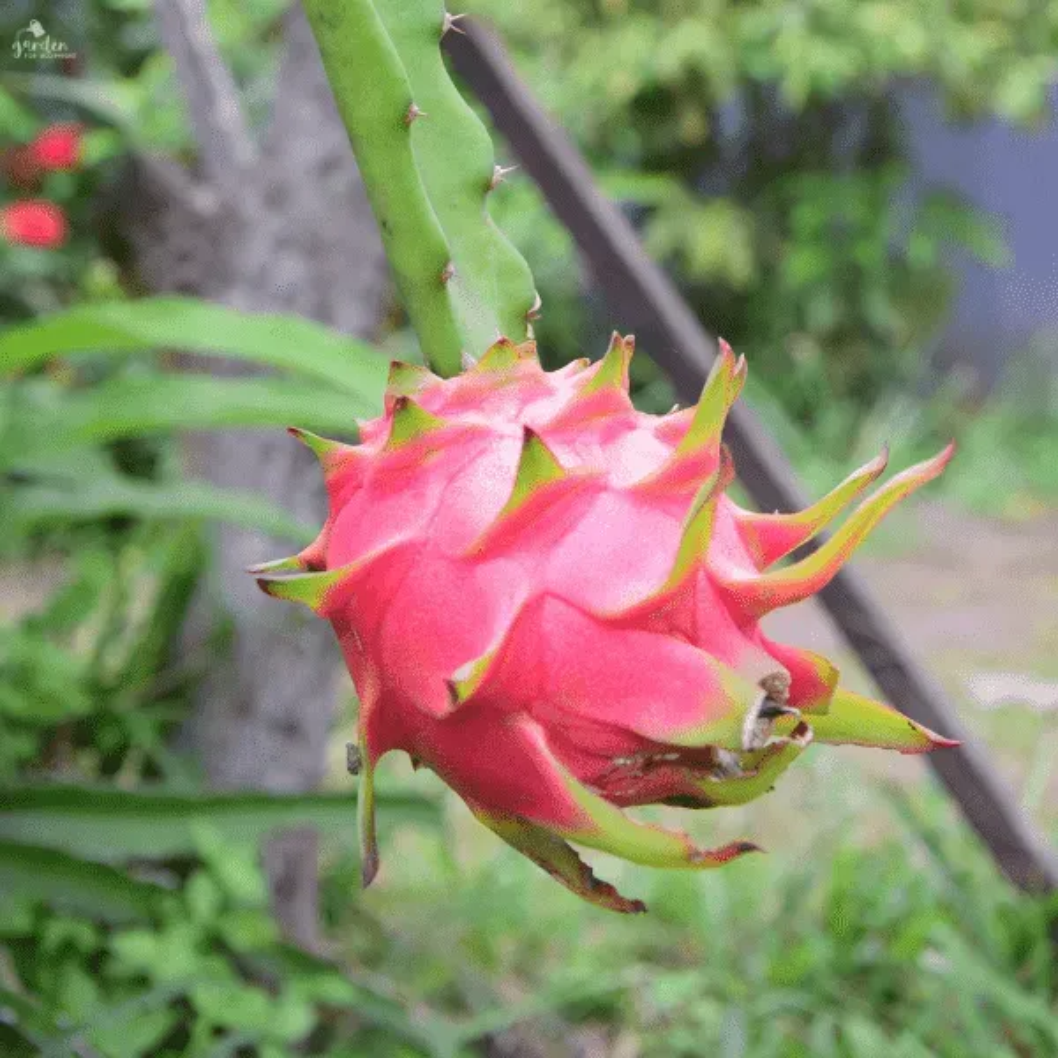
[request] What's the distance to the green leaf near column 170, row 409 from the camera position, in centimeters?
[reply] 94.9 cm
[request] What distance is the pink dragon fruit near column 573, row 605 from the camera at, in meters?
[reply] 0.399 m
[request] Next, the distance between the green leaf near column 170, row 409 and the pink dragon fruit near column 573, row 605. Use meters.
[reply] 0.579 m
